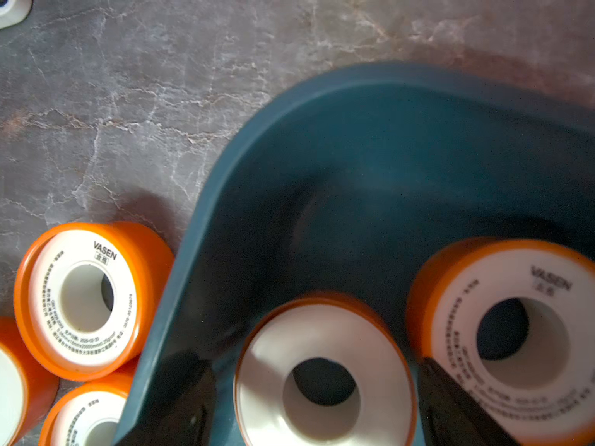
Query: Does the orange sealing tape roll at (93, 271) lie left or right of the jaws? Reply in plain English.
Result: Relative to the gripper, the orange sealing tape roll at (93, 271) is on the left.
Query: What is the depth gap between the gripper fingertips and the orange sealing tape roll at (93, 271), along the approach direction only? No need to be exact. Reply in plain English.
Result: Along where the gripper points, the separation between its tips and the orange sealing tape roll at (93, 271) is 2 in.
